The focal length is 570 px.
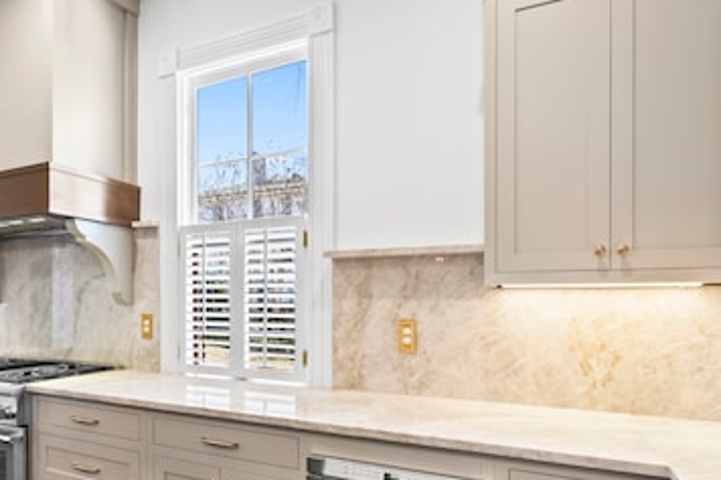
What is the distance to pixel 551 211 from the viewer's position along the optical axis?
6.69ft

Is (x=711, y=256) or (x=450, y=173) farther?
(x=450, y=173)

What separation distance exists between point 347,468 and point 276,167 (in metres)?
1.59

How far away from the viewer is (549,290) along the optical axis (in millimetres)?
2314

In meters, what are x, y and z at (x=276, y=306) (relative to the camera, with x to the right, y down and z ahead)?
(-0.43, 0.34, 2.76)

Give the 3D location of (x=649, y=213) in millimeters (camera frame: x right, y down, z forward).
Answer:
(875, -68, 1924)

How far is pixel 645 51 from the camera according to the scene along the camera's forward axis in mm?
1974

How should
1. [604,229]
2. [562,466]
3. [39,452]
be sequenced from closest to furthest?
[562,466]
[604,229]
[39,452]

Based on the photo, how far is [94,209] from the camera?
2.89m

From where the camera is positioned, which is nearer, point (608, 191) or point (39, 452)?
point (608, 191)

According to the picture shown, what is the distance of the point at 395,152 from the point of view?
8.57 ft

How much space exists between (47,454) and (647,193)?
2692 millimetres

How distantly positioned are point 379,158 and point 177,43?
144cm

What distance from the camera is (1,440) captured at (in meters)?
2.53

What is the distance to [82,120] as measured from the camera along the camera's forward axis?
9.60ft

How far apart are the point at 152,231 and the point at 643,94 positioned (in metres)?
2.40

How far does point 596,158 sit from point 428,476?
1.16 meters

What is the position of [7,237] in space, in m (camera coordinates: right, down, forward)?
(-2.40, -0.01, 3.58)

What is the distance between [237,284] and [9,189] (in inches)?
50.8

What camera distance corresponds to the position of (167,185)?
3.11 metres

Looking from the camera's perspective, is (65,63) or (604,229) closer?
(604,229)

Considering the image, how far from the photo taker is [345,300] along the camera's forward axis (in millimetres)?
2629

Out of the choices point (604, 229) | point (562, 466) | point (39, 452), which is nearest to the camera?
point (562, 466)
